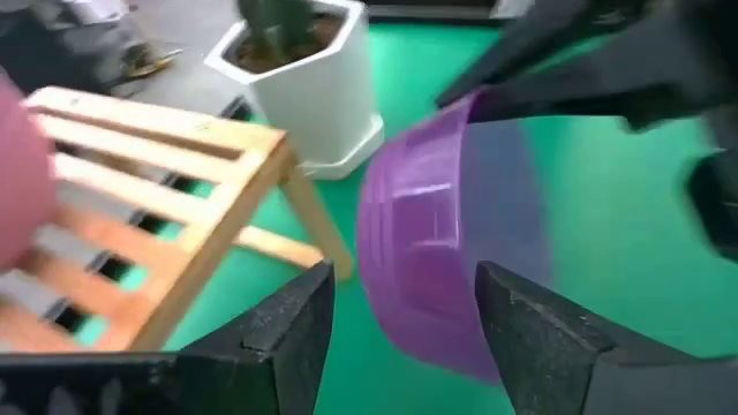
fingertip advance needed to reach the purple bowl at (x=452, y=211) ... 6mm
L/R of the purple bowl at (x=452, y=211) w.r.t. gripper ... right
